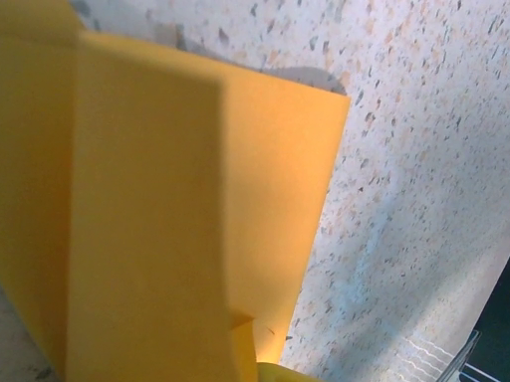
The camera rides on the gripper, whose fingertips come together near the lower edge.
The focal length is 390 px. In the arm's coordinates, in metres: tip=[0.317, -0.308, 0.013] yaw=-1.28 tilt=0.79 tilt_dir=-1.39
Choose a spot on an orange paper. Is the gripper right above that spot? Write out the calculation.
Orange paper: pixel (160, 198)
Spot straight below the gripper: (221, 369)
Error right in the image ≈ -0.017 m
Error up in the image ≈ 0.055 m
Image right, in the arm's axes = (cos(yaw), sin(yaw)) = (cos(-1.28), sin(-1.28)) = (0.287, -0.958)
Image up, in the arm's axes = (-sin(yaw), cos(yaw)) = (0.958, 0.287)
Move = error right × image right + error up × image up = -0.017 × (0.287, -0.958) + 0.055 × (0.958, 0.287) = (0.048, 0.032) m
Target = tip + move = (0.317, -0.308) + (0.048, 0.032) = (0.365, -0.276) m
Length of the move = √(0.048² + 0.032²) = 0.058 m
Lined up (within 0.02 m)? 0.058 ≥ 0.02, so no
